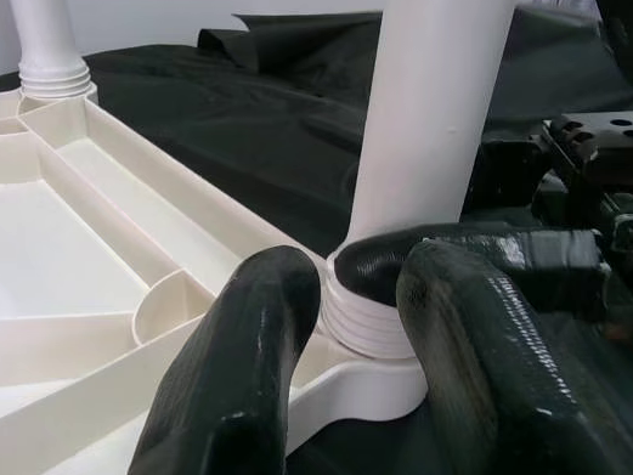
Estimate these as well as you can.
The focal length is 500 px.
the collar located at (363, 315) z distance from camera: 154 mm
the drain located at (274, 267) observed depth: not visible
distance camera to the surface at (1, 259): 238 mm
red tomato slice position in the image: not in the image
